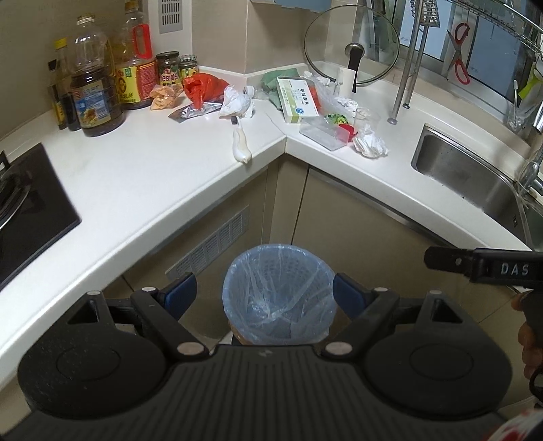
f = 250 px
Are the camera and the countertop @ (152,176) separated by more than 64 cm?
No.

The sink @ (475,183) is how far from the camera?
~61.5 cm.

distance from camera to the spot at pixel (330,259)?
~63.3 cm.

